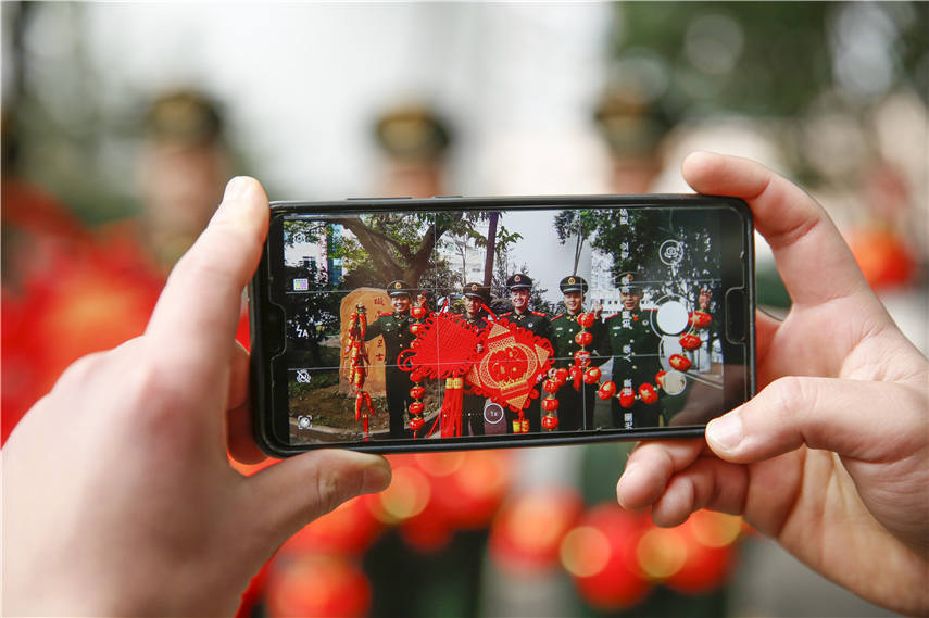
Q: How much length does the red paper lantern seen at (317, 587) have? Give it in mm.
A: 256
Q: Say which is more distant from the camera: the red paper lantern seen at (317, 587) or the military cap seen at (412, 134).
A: military cap
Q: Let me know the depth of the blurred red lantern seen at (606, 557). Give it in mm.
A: 1901
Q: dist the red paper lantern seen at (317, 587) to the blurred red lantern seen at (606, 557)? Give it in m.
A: 0.731
